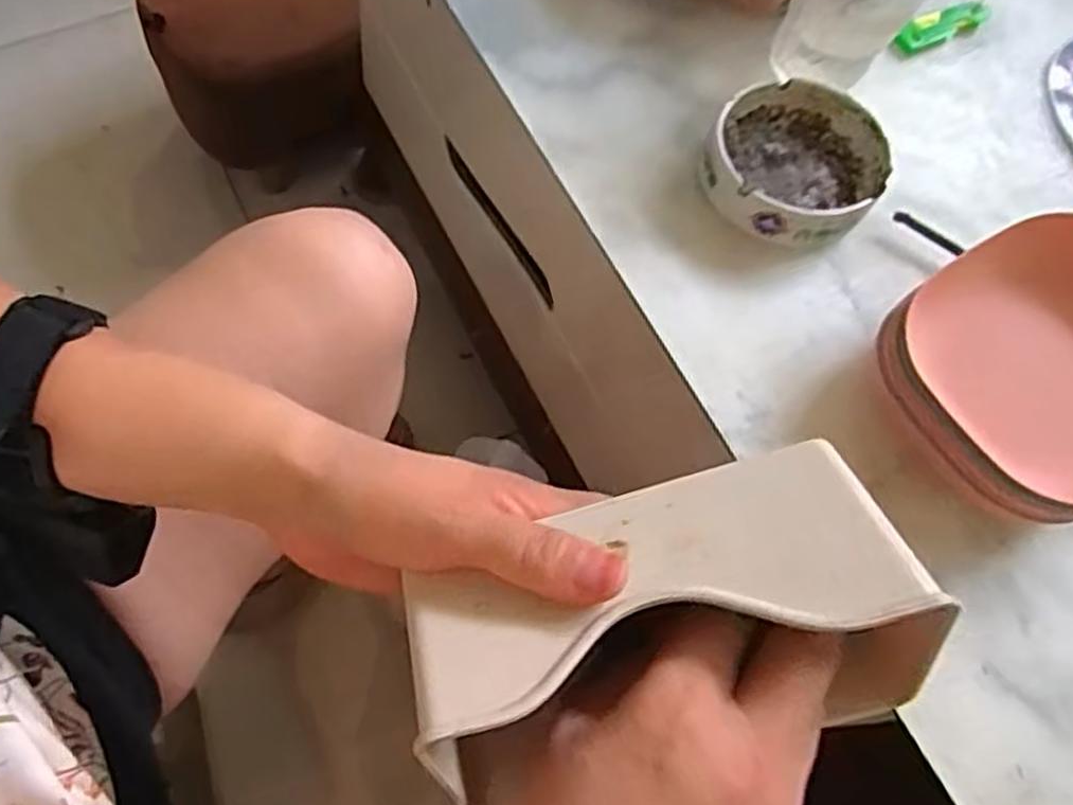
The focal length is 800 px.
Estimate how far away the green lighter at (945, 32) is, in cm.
53.3
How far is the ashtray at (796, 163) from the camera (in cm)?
47.1
